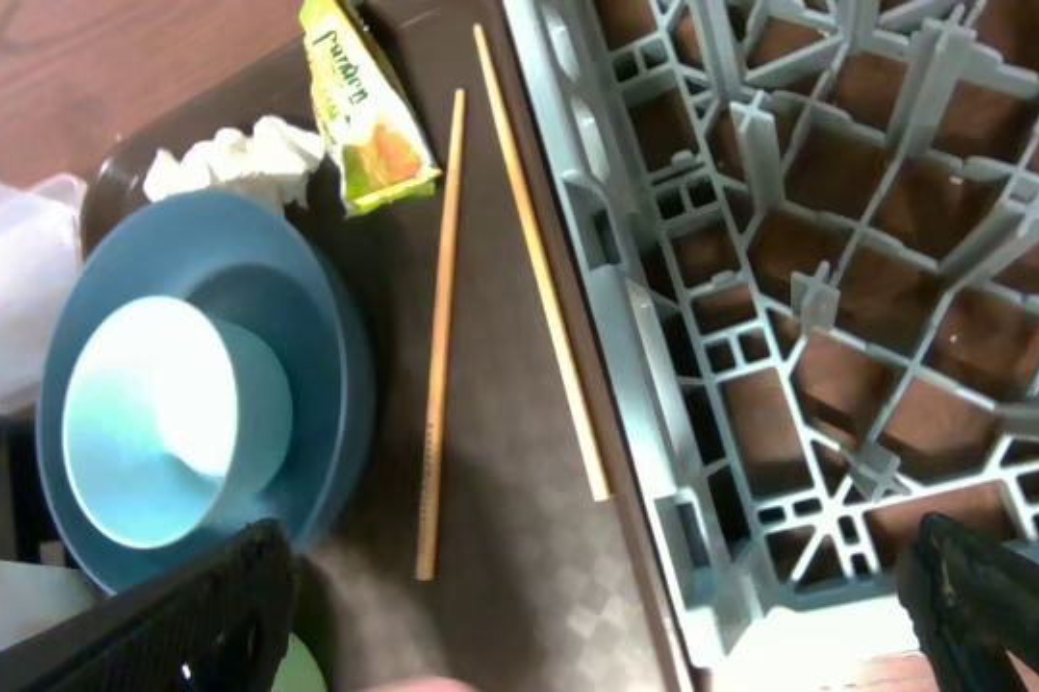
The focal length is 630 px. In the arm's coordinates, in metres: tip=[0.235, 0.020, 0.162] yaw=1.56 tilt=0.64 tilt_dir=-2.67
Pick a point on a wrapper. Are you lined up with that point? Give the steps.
Wrapper: at (366, 116)
Where the gripper would land if lowered vertically: (690, 505)
Offset right in the picture ~ -0.168 m
Offset up in the picture ~ 0.172 m
Picture right, in the arm's axes = (cos(yaw), sin(yaw)) = (cos(1.56), sin(1.56)) = (0.011, 1.000)
Picture up, in the arm's axes = (-sin(yaw), cos(yaw)) = (-1.000, 0.011)
Move = offset right * picture right + offset up * picture up = -0.168 * (0.011, 1.000) + 0.172 * (-1.000, 0.011) = (-0.174, -0.166) m
New position = tip + move = (0.235, 0.020) + (-0.174, -0.166) = (0.061, -0.146) m
Distance to move = sqrt((-0.174)**2 + (-0.166)**2) = 0.240 m
Lined up (within 0.02 m)? 0.240 >= 0.02, so no
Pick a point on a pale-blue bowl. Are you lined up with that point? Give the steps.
Pale-blue bowl: at (162, 412)
Where the gripper would land if lowered vertically: (690, 505)
Offset right in the picture ~ -0.298 m
Offset up in the picture ~ 0.027 m
Picture right, in the arm's axes = (cos(yaw), sin(yaw)) = (cos(1.56), sin(1.56)) = (0.011, 1.000)
Picture up, in the arm's axes = (-sin(yaw), cos(yaw)) = (-1.000, 0.011)
Move = offset right * picture right + offset up * picture up = -0.298 * (0.011, 1.000) + 0.027 * (-1.000, 0.011) = (-0.030, -0.298) m
New position = tip + move = (0.235, 0.020) + (-0.030, -0.298) = (0.205, -0.278) m
Distance to move = sqrt((-0.030)**2 + (-0.298)**2) = 0.300 m
Lined up (within 0.02 m)? 0.300 >= 0.02, so no
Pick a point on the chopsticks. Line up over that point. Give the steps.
Chopsticks: at (443, 346)
Where the gripper would land if lowered vertically: (690, 505)
Offset right in the picture ~ -0.131 m
Offset up in the picture ~ 0.059 m
Picture right, in the arm's axes = (cos(yaw), sin(yaw)) = (cos(1.56), sin(1.56)) = (0.011, 1.000)
Picture up, in the arm's axes = (-sin(yaw), cos(yaw)) = (-1.000, 0.011)
Move = offset right * picture right + offset up * picture up = -0.131 * (0.011, 1.000) + 0.059 * (-1.000, 0.011) = (-0.060, -0.130) m
New position = tip + move = (0.235, 0.020) + (-0.060, -0.130) = (0.175, -0.110) m
Distance to move = sqrt((-0.060)**2 + (-0.130)**2) = 0.143 m
Lined up before moving (within 0.02 m)? 0.143 >= 0.02, so no
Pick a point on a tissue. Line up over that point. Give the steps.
Tissue: at (231, 162)
Where the gripper would land if lowered vertically: (690, 505)
Offset right in the picture ~ -0.261 m
Offset up in the picture ~ 0.163 m
Picture right, in the arm's axes = (cos(yaw), sin(yaw)) = (cos(1.56), sin(1.56)) = (0.011, 1.000)
Picture up, in the arm's axes = (-sin(yaw), cos(yaw)) = (-1.000, 0.011)
Move = offset right * picture right + offset up * picture up = -0.261 * (0.011, 1.000) + 0.163 * (-1.000, 0.011) = (-0.166, -0.259) m
New position = tip + move = (0.235, 0.020) + (-0.166, -0.259) = (0.069, -0.239) m
Distance to move = sqrt((-0.166)**2 + (-0.259)**2) = 0.308 m
Lined up before moving (within 0.02 m)? 0.308 >= 0.02, so no
